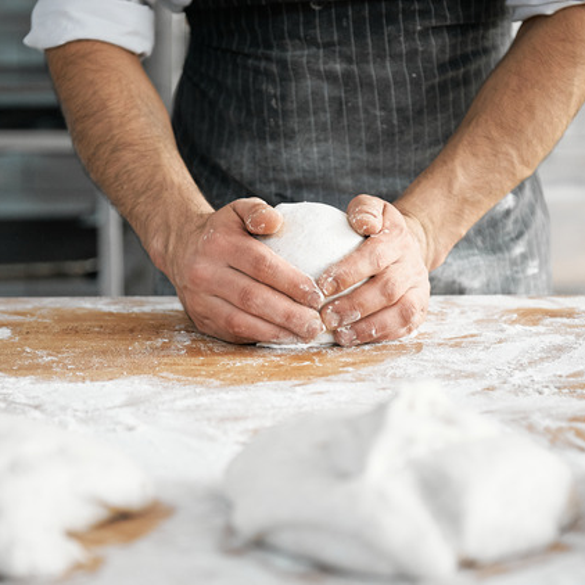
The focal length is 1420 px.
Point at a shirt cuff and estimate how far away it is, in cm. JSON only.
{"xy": [90, 21], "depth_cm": 140.8}
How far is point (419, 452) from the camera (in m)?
0.866
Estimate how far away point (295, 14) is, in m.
1.389
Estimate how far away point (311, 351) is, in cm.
114.9
